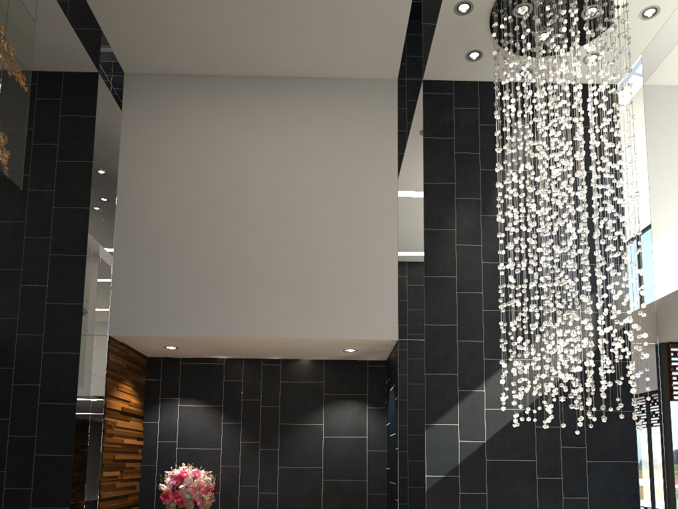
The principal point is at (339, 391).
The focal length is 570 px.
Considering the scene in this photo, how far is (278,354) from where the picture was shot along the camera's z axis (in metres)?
7.35

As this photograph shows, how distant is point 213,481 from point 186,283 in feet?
8.46

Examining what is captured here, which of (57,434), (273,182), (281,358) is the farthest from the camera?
(281,358)

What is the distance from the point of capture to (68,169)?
6.54 metres

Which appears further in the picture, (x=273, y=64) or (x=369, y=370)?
(x=369, y=370)

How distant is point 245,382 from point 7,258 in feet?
10.0

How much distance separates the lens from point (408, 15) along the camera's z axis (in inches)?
228

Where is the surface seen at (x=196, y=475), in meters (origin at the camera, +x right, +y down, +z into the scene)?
(-1.66, 0.98, 6.66)

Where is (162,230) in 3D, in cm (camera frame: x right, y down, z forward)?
(-200, -182, 647)

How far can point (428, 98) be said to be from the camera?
673cm

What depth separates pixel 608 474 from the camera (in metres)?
6.23

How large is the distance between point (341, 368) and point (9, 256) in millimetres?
4109

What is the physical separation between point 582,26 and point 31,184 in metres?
6.22

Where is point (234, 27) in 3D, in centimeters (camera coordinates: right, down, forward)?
(-110, -381, 597)

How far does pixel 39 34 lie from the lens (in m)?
6.11

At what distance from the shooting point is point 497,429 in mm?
6270

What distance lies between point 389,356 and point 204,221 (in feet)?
8.95

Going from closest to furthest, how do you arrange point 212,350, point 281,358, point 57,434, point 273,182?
point 57,434
point 273,182
point 212,350
point 281,358

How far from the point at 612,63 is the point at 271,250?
3.90m

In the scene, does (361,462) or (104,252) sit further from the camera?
(361,462)

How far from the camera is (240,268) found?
6.43 meters

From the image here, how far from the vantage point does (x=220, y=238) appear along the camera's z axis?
647 cm

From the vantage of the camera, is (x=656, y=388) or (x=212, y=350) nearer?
(x=656, y=388)
